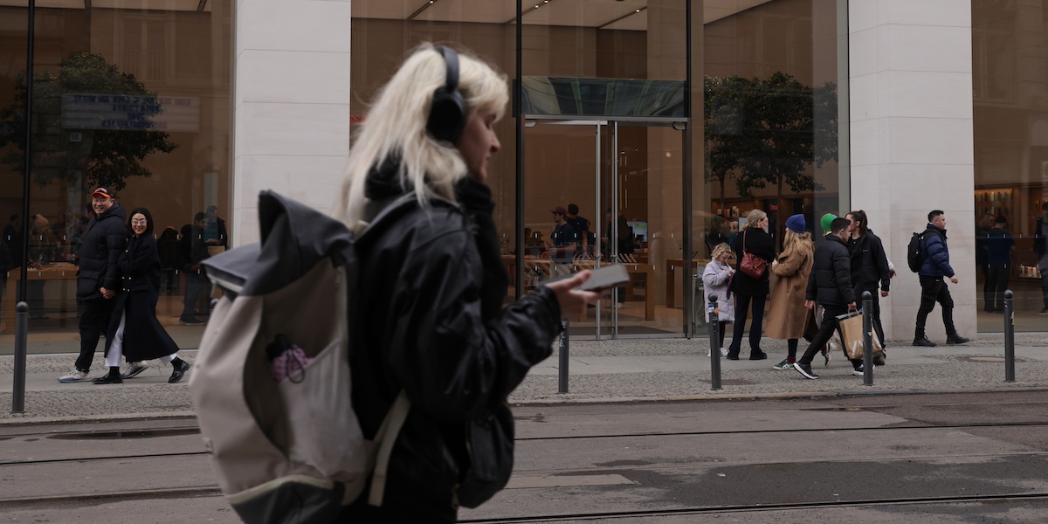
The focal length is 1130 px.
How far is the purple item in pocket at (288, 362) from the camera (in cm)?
210.9
